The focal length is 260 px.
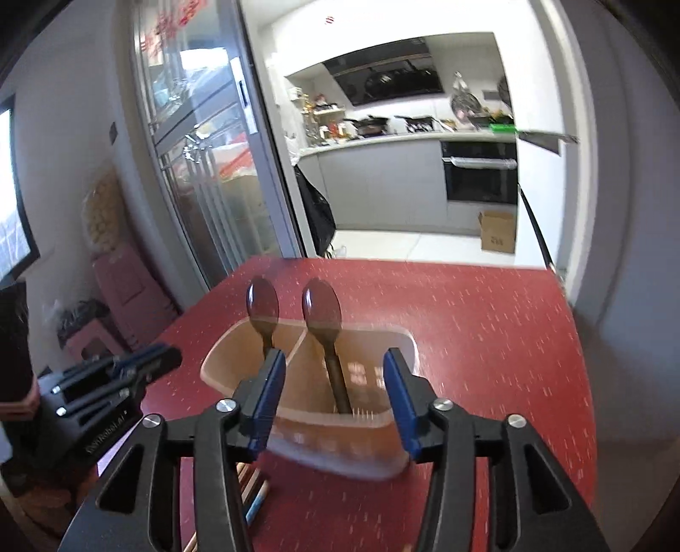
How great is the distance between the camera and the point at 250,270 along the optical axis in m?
0.66

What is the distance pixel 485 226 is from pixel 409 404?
1729 millimetres

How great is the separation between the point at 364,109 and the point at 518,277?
7.728 feet

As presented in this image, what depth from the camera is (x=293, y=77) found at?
6.169ft

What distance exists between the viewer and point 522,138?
2.406 ft

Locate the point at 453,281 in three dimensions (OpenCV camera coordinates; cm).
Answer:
(21.0, -1.5, 42.4)

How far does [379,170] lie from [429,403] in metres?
2.04

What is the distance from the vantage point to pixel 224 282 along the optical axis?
0.64 meters

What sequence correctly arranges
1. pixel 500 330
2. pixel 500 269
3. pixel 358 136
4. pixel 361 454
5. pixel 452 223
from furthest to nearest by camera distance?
pixel 358 136, pixel 452 223, pixel 500 269, pixel 500 330, pixel 361 454

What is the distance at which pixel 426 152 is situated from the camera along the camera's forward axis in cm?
157.7

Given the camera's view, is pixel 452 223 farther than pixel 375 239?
No

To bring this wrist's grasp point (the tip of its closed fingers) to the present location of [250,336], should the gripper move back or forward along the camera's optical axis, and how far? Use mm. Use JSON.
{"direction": "forward", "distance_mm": 91}

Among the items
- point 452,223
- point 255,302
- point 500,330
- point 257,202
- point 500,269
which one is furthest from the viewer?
point 452,223

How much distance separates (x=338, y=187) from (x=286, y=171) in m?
1.65

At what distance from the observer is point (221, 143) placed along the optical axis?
0.64 metres

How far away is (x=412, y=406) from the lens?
7.9 cm

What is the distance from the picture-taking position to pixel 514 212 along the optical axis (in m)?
1.45

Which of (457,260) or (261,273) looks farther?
(457,260)

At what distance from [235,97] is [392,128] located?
5.802ft

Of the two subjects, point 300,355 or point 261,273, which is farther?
point 261,273

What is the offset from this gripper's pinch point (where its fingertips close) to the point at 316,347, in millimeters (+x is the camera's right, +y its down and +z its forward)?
(-15, 10, 79)

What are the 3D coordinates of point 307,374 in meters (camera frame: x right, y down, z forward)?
(-0.020, 0.066, 0.198)

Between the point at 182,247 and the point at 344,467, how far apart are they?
1.20 metres

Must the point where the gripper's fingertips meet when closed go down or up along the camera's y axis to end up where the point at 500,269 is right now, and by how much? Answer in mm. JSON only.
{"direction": "up", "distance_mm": 76}

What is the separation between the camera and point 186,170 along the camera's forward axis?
802 mm

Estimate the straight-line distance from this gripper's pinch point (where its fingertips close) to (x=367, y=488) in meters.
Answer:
0.16

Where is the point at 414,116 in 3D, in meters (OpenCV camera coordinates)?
(0.712, -1.520, 1.847)
